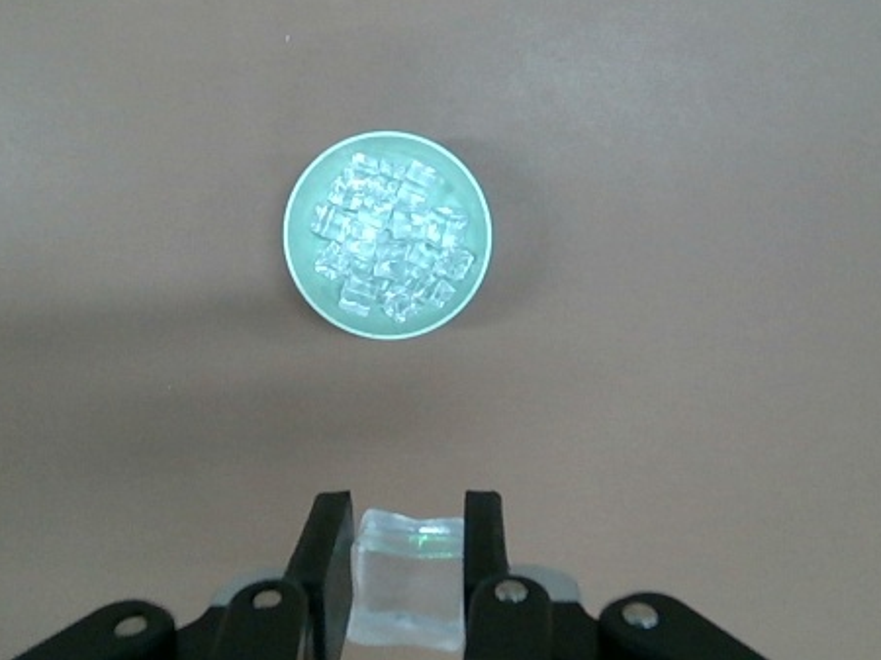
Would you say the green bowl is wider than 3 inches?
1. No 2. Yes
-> 2. Yes
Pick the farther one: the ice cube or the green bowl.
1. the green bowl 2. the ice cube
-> 1. the green bowl
